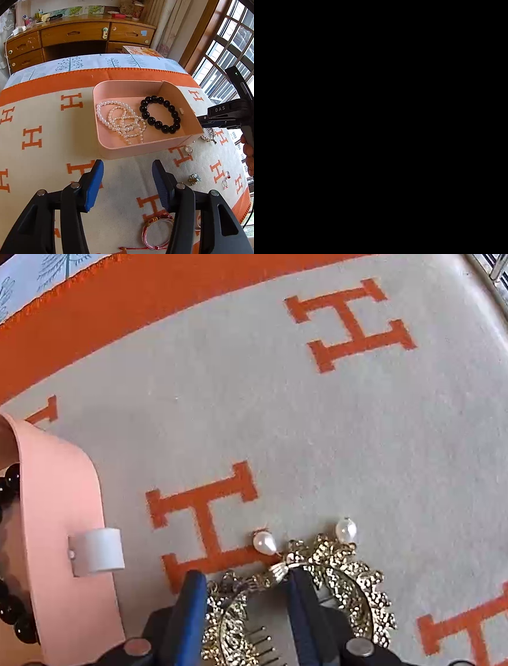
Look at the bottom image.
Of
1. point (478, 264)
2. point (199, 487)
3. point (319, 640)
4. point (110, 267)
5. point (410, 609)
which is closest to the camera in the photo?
point (319, 640)

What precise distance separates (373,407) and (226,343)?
0.235 feet

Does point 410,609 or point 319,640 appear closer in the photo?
point 319,640

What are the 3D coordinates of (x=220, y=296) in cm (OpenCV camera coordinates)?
(-1.6, -8.3, 16.5)

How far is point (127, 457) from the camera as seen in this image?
15.2 cm

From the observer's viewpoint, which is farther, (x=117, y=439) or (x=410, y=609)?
(x=117, y=439)

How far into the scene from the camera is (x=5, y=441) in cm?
14.1

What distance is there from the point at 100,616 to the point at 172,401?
0.321 ft

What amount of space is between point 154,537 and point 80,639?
5.3cm

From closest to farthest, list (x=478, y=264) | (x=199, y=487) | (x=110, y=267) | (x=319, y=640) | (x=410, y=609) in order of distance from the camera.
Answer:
(x=319, y=640)
(x=410, y=609)
(x=199, y=487)
(x=110, y=267)
(x=478, y=264)

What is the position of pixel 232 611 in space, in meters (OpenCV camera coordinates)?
(-0.008, 0.057, 0.124)

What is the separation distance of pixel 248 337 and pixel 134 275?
3.61 inches

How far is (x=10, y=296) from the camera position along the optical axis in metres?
0.218

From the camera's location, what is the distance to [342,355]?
14.4 centimetres

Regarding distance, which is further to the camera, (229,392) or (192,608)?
(229,392)

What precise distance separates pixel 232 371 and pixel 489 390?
0.377ft

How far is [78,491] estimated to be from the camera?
135 mm

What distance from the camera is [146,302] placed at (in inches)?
6.86

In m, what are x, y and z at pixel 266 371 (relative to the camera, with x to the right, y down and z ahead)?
(0.005, -0.038, 0.149)

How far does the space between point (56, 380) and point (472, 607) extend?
0.232 metres

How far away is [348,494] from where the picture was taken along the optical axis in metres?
0.130

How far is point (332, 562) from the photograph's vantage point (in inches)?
4.89

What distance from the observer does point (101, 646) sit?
0.115m
